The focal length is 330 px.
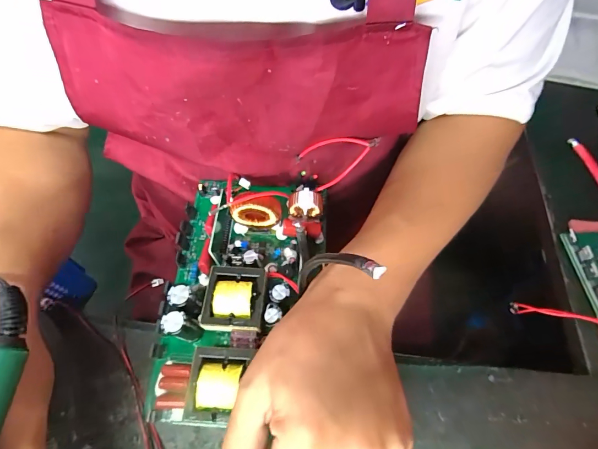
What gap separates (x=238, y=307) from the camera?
0.245 m

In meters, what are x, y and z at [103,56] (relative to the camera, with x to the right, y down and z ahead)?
(-0.119, -0.102, 0.202)

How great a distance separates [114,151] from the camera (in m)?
0.326

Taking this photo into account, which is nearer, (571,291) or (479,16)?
(479,16)

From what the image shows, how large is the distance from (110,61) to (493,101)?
28.3cm

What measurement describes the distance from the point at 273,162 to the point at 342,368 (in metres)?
0.190

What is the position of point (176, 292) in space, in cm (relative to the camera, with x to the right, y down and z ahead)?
(-8.8, 4.9, 23.9)

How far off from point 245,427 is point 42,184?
0.276 meters

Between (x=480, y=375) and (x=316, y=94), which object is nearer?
(x=316, y=94)

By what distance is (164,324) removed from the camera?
229mm

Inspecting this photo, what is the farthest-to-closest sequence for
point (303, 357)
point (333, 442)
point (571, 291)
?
point (571, 291) → point (303, 357) → point (333, 442)

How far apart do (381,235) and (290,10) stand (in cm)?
16.0

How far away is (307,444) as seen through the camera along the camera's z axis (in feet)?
0.479

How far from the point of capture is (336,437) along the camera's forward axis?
0.147 m

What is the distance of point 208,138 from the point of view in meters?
0.251

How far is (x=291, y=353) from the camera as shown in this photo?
0.179 m

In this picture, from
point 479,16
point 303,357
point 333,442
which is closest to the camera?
point 333,442

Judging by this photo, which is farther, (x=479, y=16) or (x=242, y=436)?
(x=479, y=16)

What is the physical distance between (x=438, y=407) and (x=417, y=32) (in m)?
0.247

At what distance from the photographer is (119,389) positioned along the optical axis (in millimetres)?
254

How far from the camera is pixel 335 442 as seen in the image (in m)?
0.146

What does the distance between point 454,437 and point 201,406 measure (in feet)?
0.572

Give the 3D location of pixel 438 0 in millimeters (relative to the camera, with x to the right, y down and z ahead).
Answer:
(82, -132, 196)
